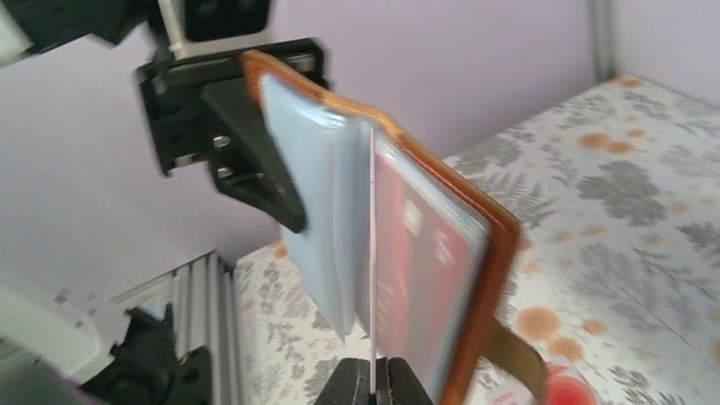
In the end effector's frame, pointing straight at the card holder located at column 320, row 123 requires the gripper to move up.
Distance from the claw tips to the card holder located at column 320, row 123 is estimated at 108 mm.
